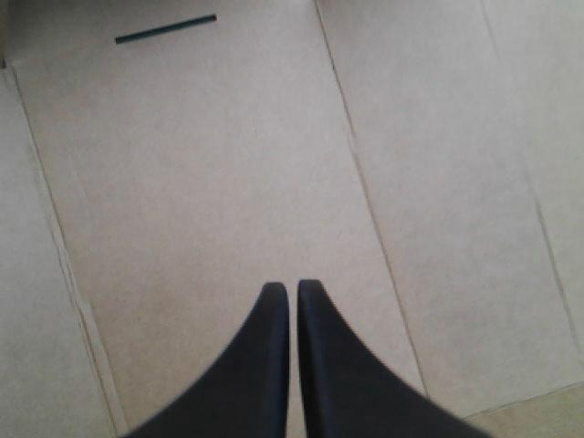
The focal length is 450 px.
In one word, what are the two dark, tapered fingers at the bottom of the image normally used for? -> Gripping
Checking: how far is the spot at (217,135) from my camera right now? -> The picture puts the spot at (217,135) at a depth of 27.9 cm.
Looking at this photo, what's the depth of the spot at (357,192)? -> The z-distance from the camera to the spot at (357,192) is 29.1 cm.
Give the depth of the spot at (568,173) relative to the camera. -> The z-distance from the camera to the spot at (568,173) is 31.6 cm.
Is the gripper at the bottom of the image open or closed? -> Closed, or very nearly so
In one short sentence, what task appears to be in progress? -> No particular task is evident; the gripper is simply positioned over a plain, light brown surface.
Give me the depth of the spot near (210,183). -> The distance between the camera and the spot near (210,183) comes out to 27.6 cm.
